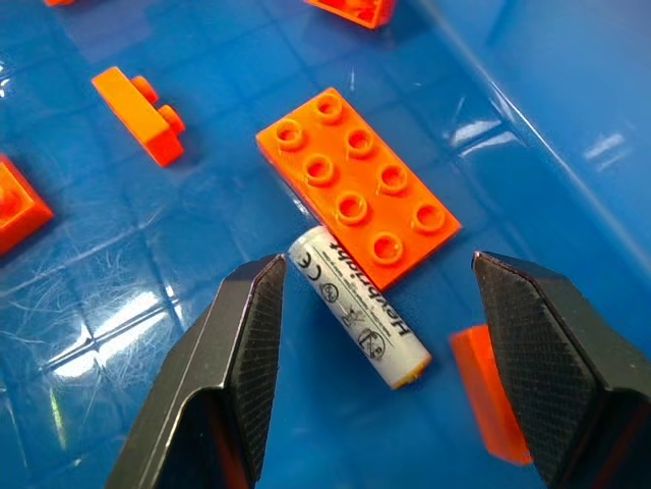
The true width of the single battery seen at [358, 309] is 13 mm.
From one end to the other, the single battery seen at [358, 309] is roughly 49 mm.
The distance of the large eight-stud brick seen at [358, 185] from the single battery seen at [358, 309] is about 36 mm.
